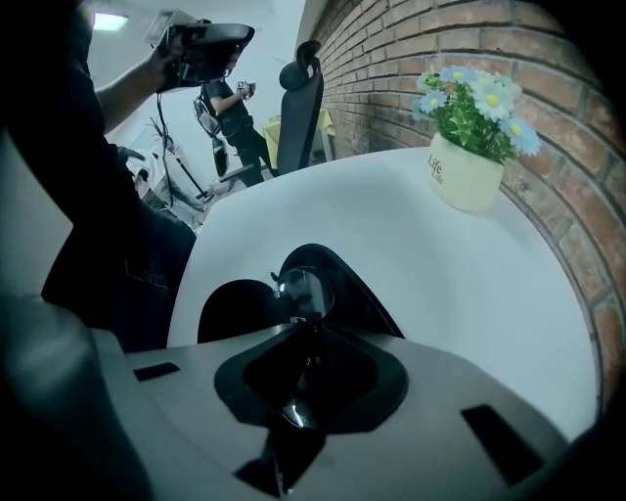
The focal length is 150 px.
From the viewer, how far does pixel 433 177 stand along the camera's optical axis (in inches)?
6.71

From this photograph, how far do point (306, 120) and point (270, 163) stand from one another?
108.9cm

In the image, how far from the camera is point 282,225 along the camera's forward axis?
20.9cm

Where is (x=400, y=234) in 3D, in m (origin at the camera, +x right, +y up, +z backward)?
(0.100, 0.019, -0.157)

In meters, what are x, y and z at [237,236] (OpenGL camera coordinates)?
(-0.124, 0.023, -0.220)

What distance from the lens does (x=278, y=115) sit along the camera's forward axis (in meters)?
1.322

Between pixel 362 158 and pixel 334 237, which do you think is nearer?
pixel 334 237

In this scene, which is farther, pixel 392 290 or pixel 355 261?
pixel 355 261

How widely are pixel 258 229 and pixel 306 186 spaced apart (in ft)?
0.384

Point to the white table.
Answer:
[460,284]

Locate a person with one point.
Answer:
(229, 102)

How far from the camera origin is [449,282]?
0.113 m

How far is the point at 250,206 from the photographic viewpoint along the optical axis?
260 millimetres

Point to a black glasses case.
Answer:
(354, 291)

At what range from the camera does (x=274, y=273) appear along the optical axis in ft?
0.541

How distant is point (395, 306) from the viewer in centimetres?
11.7

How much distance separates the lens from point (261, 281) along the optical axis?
0.164 m

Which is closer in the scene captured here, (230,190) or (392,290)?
(392,290)

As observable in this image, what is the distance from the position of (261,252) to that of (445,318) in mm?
213

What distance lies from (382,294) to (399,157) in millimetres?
302
